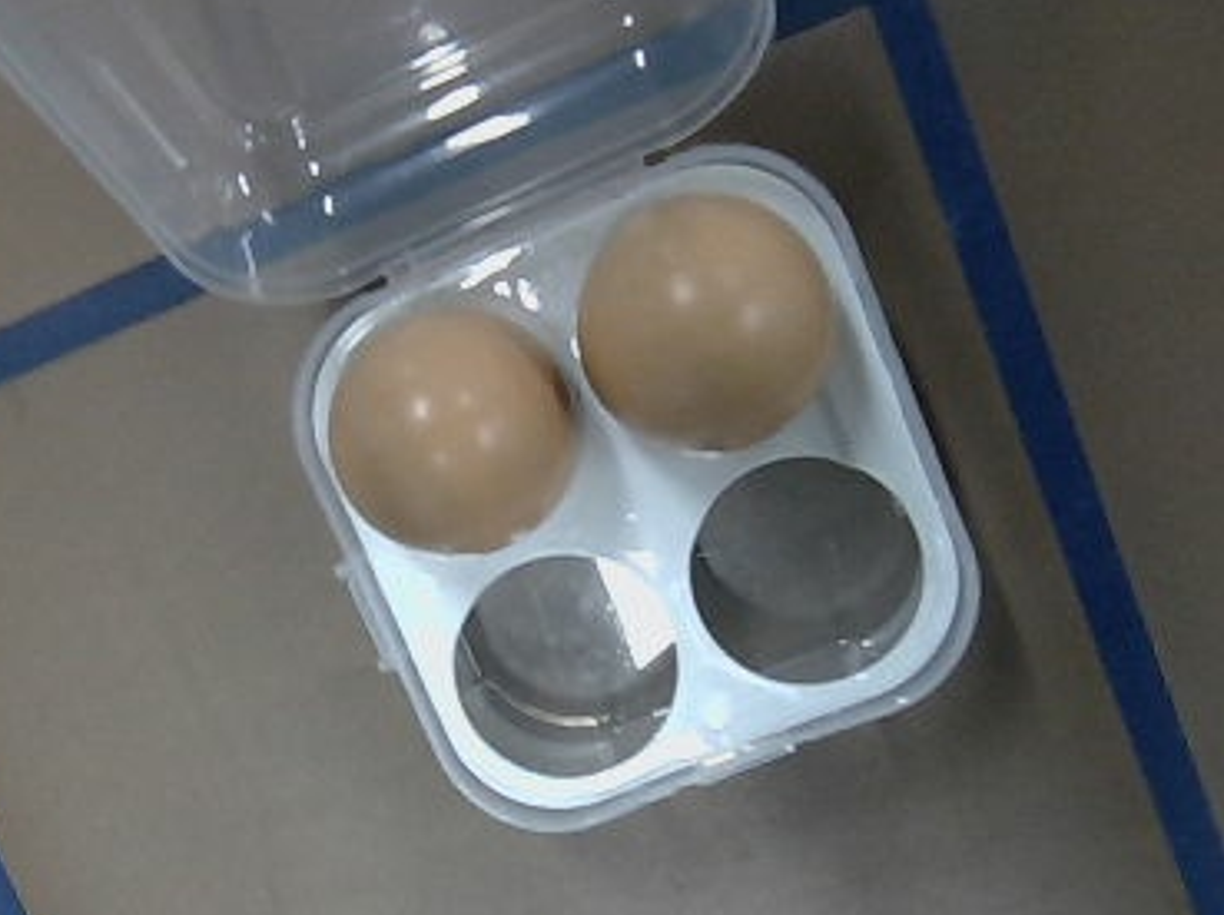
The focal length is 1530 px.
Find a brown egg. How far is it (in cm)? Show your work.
Location: (711, 313)
Endpoints: (582, 323), (834, 323)
Apparent size = 834 - 582 = 252 px
Actual size: about 3.9 cm
Depth = focal length * actual size / apparent size = 1530 * 3.9 / 252 = 23.7 cm
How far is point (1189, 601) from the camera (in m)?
0.294
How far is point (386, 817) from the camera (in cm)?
31.9
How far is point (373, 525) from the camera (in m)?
0.255
